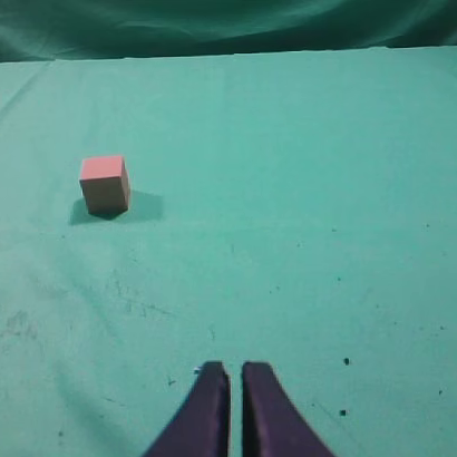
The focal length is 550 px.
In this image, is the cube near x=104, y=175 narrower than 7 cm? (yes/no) Yes
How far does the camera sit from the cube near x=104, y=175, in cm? That's 39.4 cm.
